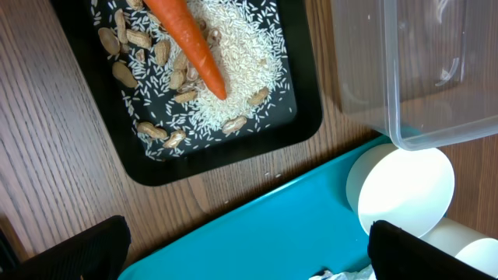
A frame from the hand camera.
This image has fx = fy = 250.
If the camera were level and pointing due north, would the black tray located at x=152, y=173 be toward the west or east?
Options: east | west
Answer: west
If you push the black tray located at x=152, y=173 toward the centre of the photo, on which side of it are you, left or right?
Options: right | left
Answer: left
